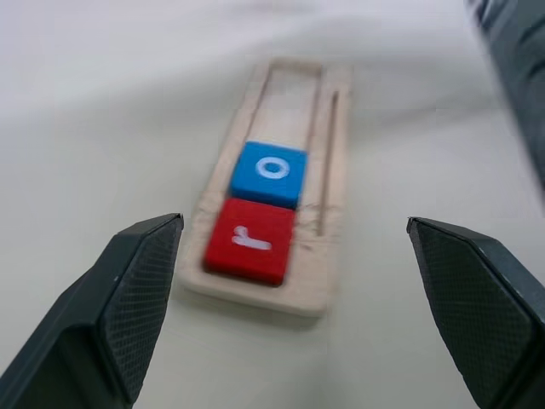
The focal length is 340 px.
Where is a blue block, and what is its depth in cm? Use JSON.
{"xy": [269, 170], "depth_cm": 14.5}
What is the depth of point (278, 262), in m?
0.117
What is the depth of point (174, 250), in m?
0.098
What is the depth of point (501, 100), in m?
0.212
